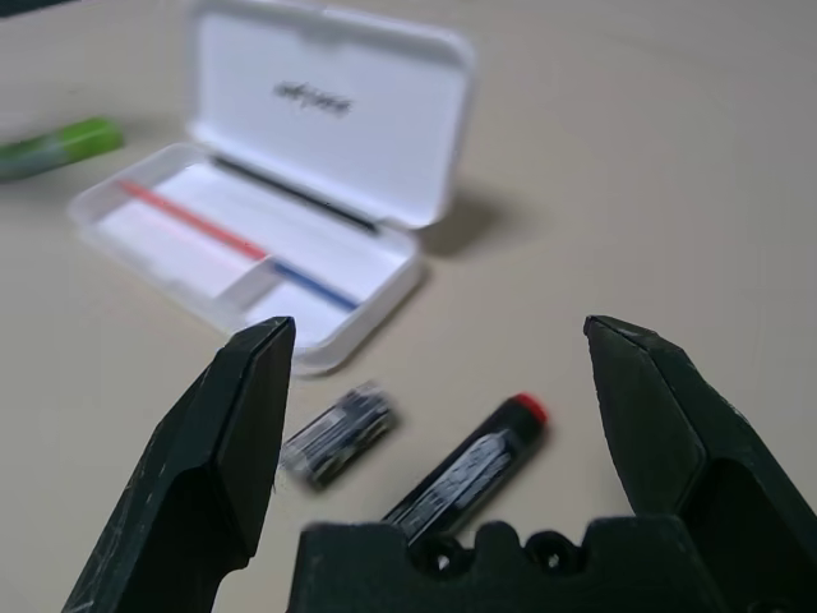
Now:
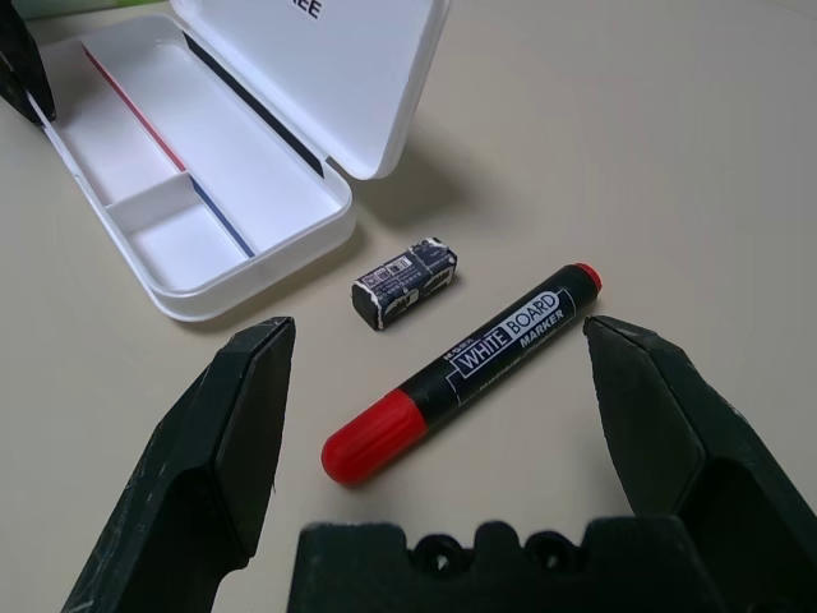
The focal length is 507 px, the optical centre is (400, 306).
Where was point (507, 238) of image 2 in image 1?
[446, 370]
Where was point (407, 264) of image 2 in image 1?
[336, 422]
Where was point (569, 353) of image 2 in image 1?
[519, 501]
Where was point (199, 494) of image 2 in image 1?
on the gripper
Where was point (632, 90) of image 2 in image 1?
[568, 187]
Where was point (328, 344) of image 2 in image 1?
hidden
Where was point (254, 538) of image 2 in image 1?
on the gripper
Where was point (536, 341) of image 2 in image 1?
[477, 497]
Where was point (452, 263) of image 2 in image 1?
[384, 413]
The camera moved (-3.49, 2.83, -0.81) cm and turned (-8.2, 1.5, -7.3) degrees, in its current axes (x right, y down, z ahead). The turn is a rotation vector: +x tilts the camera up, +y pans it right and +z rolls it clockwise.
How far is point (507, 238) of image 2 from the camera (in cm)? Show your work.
In image 1: (446, 370)
Lens distortion: small
With the camera's turn undone = (446, 370) rotated by (8.2, -1.5, 7.3) degrees = (429, 302)
Disparity in x = 429 - 507 = -78 px
Pixels from centre = 429 - 400 = 29 px
Depth = (focal length · move right - pixels from centre · move ahead) / disparity = (507 · (-3.49) - 29 · (-0.81)) / (-78) = (-1769.43 - (-23.49)) / (-78) = -1745.94 / (-78) = 22.4 cm
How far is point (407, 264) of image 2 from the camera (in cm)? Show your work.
In image 1: (336, 422)
Lens distortion: small
With the camera's turn undone = (336, 422) rotated by (8.2, -1.5, 7.3) degrees = (315, 338)
Disparity in x = 315 - 407 = -92 px
Pixels from centre = 315 - 400 = -85 px
Depth = (focal length · move right - pixels from centre · move ahead) / disparity = (507 · (-3.49) - (-85) · (-0.81)) / (-92) = (-1769.43 - 68.85) / (-92) = -1838.28 / (-92) = 20.0 cm
